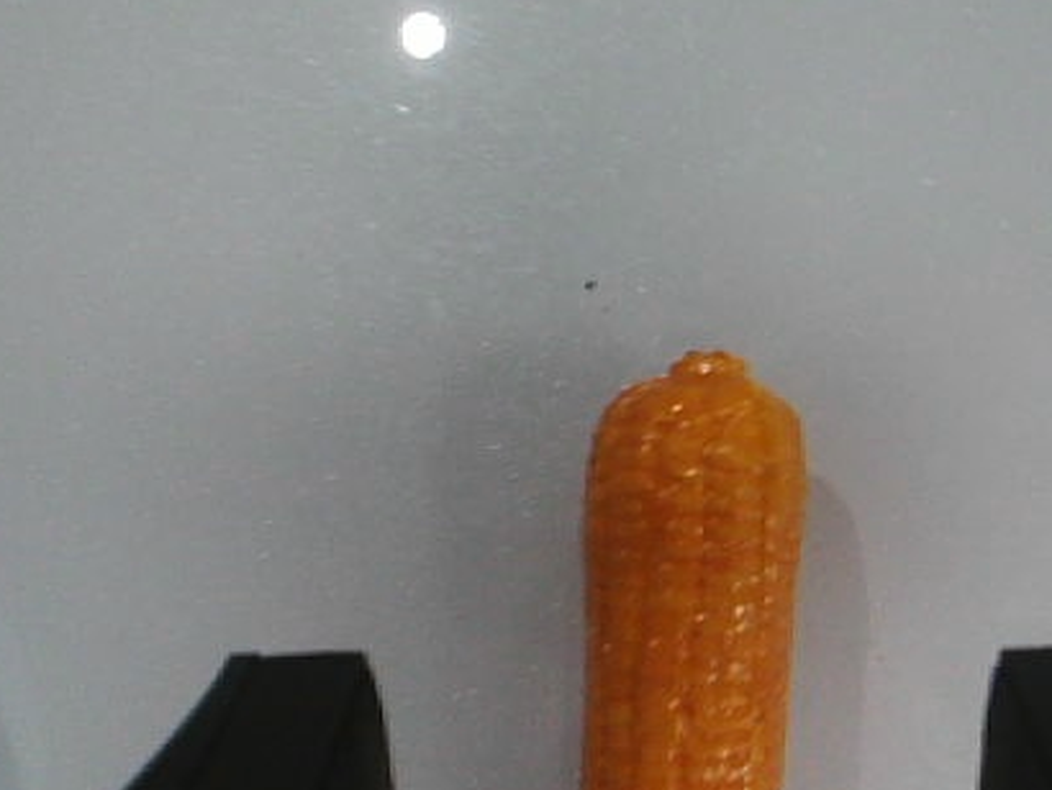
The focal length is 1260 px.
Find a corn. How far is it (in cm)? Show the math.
Location: (694, 527)
Edges: (588, 701), (785, 704)
Apparent size = √((785 − 588)² + (704 − 701)²) = 197 px
Physical size ≈ 3.7 cm
Distance = focal length × physical size / apparent size = 1260 × 3.7 / 197 = 23.7 cm
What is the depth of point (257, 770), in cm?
9.4
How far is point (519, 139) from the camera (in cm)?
29.8
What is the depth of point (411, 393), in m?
0.291
